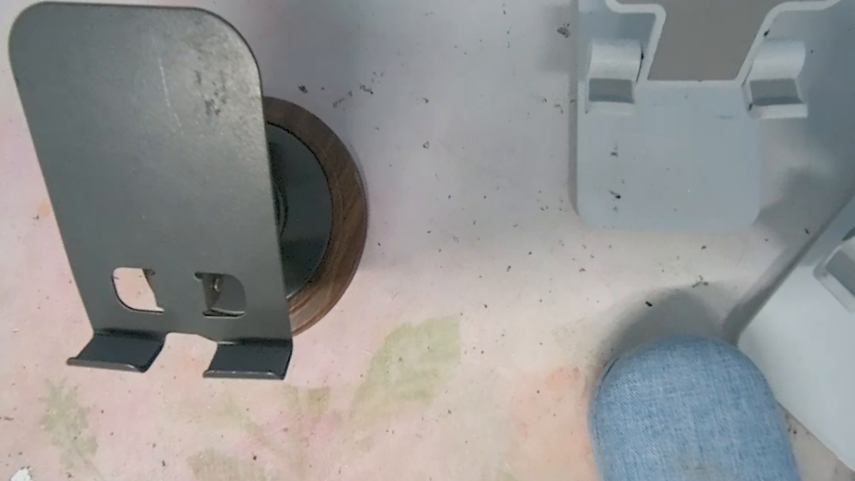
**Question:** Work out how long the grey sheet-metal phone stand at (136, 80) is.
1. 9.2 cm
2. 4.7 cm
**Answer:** 1

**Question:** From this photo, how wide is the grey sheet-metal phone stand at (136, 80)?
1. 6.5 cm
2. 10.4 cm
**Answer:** 1

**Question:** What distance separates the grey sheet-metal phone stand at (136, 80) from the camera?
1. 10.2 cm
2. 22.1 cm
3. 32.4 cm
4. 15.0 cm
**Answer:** 4

